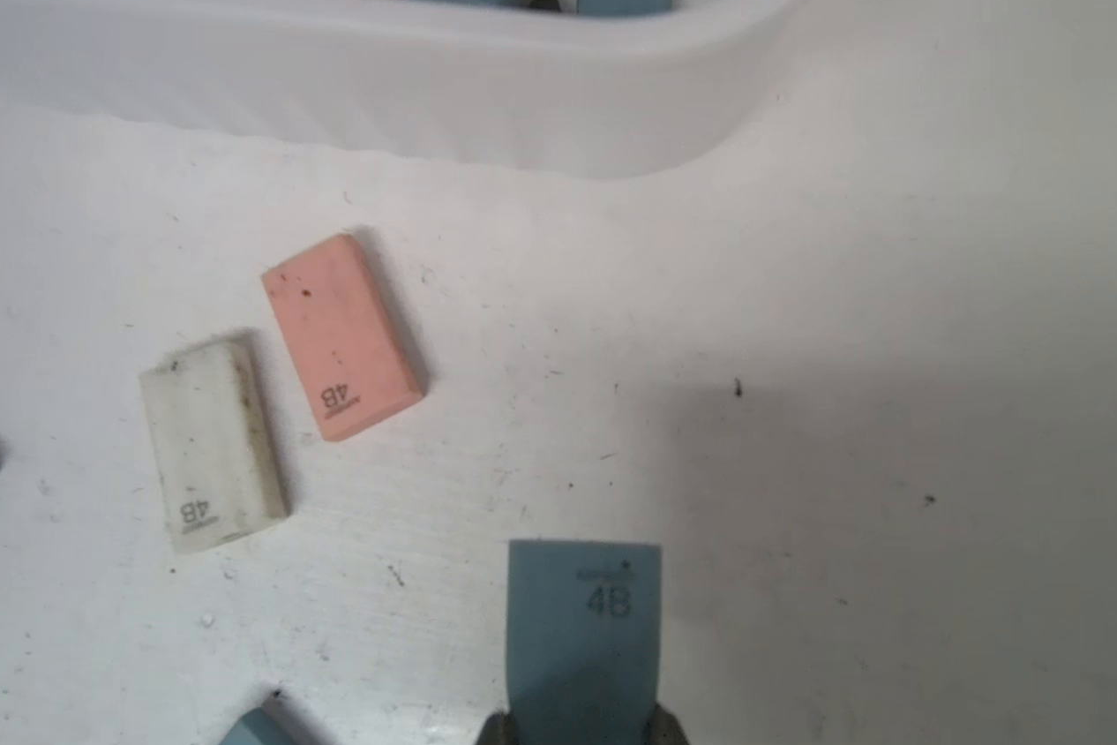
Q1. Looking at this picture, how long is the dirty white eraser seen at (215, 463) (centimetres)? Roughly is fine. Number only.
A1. 5

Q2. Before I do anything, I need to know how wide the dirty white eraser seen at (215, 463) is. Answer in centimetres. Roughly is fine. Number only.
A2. 3

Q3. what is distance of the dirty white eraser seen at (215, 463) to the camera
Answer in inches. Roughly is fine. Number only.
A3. 6

